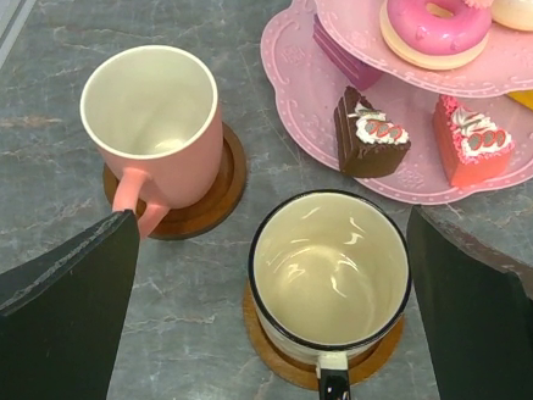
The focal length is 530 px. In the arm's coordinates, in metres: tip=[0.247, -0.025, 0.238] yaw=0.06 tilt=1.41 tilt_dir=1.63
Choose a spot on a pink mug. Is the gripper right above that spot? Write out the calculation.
Pink mug: at (150, 104)
Going straight down, the gripper lands at: (272, 334)
Gap right in the picture ~ -0.085 m
Gap up in the picture ~ 0.161 m
Picture right, in the arm's axes = (cos(yaw), sin(yaw)) = (cos(0.06), sin(0.06)) = (0.998, 0.060)
Picture up, in the arm's axes = (-sin(yaw), cos(yaw)) = (-0.060, 0.998)
Move = gap right * picture right + gap up * picture up = -0.085 * (0.998, 0.060) + 0.161 * (-0.060, 0.998) = (-0.094, 0.156) m
New position = tip + move = (0.247, -0.025) + (-0.094, 0.156) = (0.153, 0.131) m
Distance to move = sqrt((-0.094)**2 + 0.156**2) = 0.182 m
Lined up (within 0.02 m)? 0.182 >= 0.02, so no
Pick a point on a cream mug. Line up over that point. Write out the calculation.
Cream mug: at (329, 272)
Going straight down, the gripper lands at: (272, 334)
Gap right in the picture ~ 0.040 m
Gap up in the picture ~ 0.057 m
Picture right, in the arm's axes = (cos(yaw), sin(yaw)) = (cos(0.06), sin(0.06)) = (0.998, 0.060)
Picture up, in the arm's axes = (-sin(yaw), cos(yaw)) = (-0.060, 0.998)
Move = gap right * picture right + gap up * picture up = 0.040 * (0.998, 0.060) + 0.057 * (-0.060, 0.998) = (0.037, 0.059) m
New position = tip + move = (0.247, -0.025) + (0.037, 0.059) = (0.284, 0.034) m
Distance to move = sqrt(0.037**2 + 0.059**2) = 0.070 m
Lined up before moving (within 0.02 m)? 0.070 >= 0.02, so no
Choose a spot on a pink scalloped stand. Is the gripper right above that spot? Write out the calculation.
Pink scalloped stand: at (527, 59)
Going straight down, the gripper lands at: (272, 334)
Gap right in the picture ~ 0.163 m
Gap up in the picture ~ 0.164 m
Picture right, in the arm's axes = (cos(yaw), sin(yaw)) = (cos(0.06), sin(0.06)) = (0.998, 0.060)
Picture up, in the arm's axes = (-sin(yaw), cos(yaw)) = (-0.060, 0.998)
Move = gap right * picture right + gap up * picture up = 0.163 * (0.998, 0.060) + 0.164 * (-0.060, 0.998) = (0.153, 0.173) m
New position = tip + move = (0.247, -0.025) + (0.153, 0.173) = (0.400, 0.148) m
Distance to move = sqrt(0.153**2 + 0.173**2) = 0.231 m
Lined up (within 0.02 m)? 0.231 >= 0.02, so no
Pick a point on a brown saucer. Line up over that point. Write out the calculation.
Brown saucer: at (193, 220)
Going straight down, the gripper lands at: (272, 334)
Gap right in the picture ~ -0.057 m
Gap up in the picture ~ 0.097 m
Picture right, in the arm's axes = (cos(yaw), sin(yaw)) = (cos(0.06), sin(0.06)) = (0.998, 0.060)
Picture up, in the arm's axes = (-sin(yaw), cos(yaw)) = (-0.060, 0.998)
Move = gap right * picture right + gap up * picture up = -0.057 * (0.998, 0.060) + 0.097 * (-0.060, 0.998) = (-0.063, 0.093) m
New position = tip + move = (0.247, -0.025) + (-0.063, 0.093) = (0.184, 0.068) m
Distance to move = sqrt((-0.063)**2 + 0.093**2) = 0.112 m
Lined up before moving (within 0.02 m)? 0.112 >= 0.02, so no
